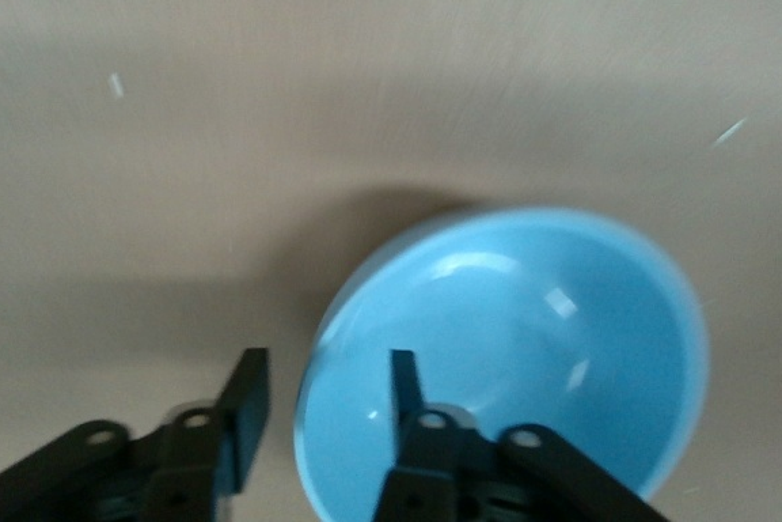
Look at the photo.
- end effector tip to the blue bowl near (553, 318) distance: 9.0 cm
